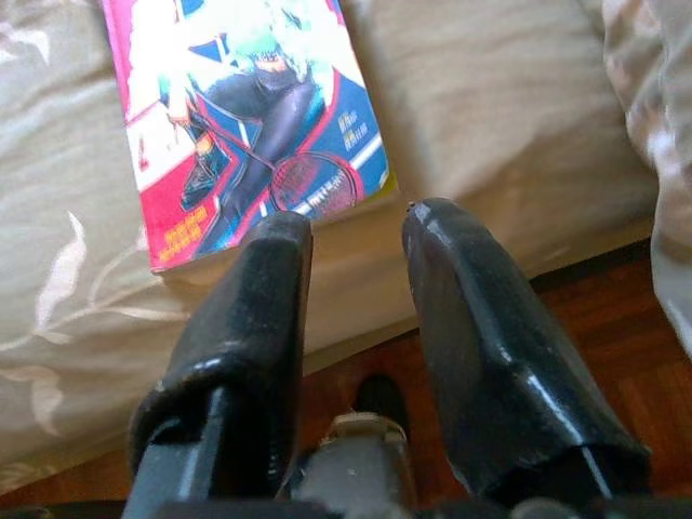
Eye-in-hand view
1. In this picture, how far from the camera is point (462,38)?
24.0 cm
2. the depth at point (403,141)?
24.1 cm
3. How far away does point (448,144) sit from the point where this was shot?
23.9 cm
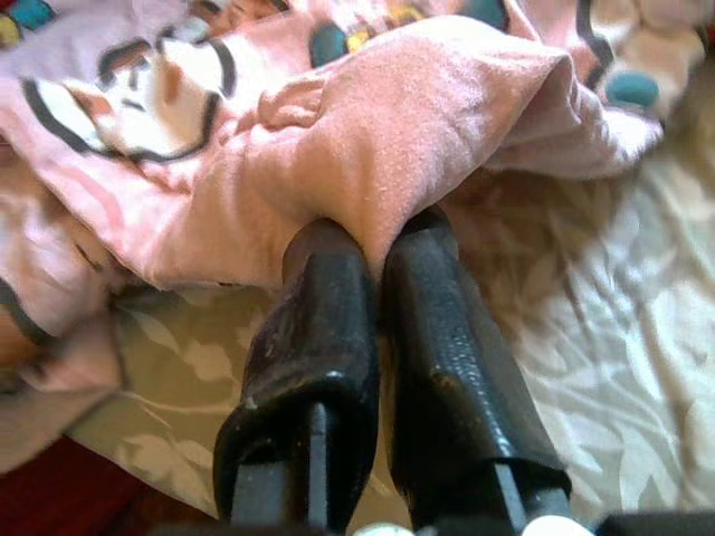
4. In this picture, how far from the camera is point (692,337)?
22.7 cm
5. the depth at point (590,269)?
24.9 cm
6. How far away does point (248,35) sit from the point where this was shot?
33.3 cm
